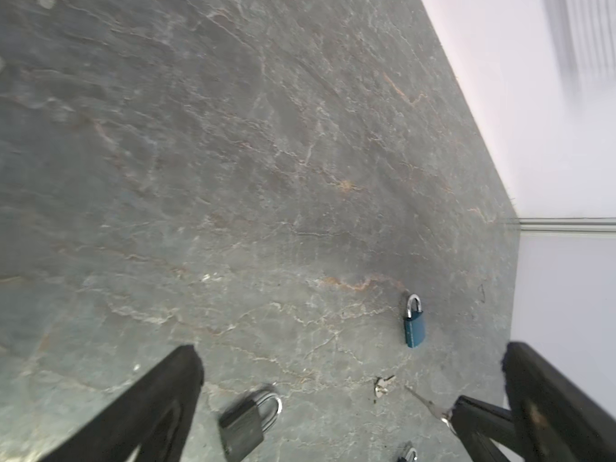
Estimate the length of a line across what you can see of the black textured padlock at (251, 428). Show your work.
Actual size ~ 3.6 cm
Edge pixels: (233, 408), (263, 440)
Size in pixels = sqrt((263 - 233)**2 + (440 - 408)**2) = 44 px
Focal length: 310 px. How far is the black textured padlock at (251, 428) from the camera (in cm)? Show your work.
Depth = focal length * actual size / size in pixels = 310 * 3.6 / 44 = 25.4 cm
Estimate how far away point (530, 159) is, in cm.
75.8
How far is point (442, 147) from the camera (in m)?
0.55
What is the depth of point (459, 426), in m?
0.19
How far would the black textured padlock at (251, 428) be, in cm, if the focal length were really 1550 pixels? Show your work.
Depth = focal length * actual size / size in pixels = 1550 * 3.6 / 44 = 126.8 cm
